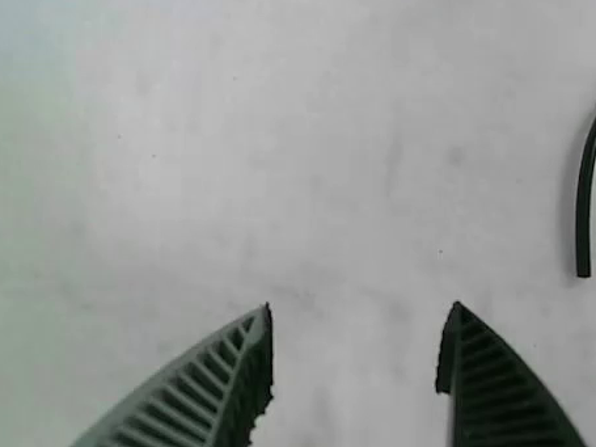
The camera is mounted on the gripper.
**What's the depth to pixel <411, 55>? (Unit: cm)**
Along the camera's viewing axis, pixel <411, 55> is 16.7 cm out.

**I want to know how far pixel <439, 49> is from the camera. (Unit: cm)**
Relative to the camera, pixel <439, 49> sits at a depth of 16.7 cm.

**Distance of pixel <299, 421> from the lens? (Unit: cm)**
Looking through the camera, pixel <299, 421> is about 15.7 cm away.

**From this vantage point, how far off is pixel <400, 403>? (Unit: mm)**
From where the picture was taken, pixel <400, 403> is about 155 mm away.

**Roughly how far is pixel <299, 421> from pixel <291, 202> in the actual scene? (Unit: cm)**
Pixel <291, 202> lies at a distance from pixel <299, 421> of about 5.8 cm.

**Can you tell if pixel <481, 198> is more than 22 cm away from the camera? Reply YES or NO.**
NO

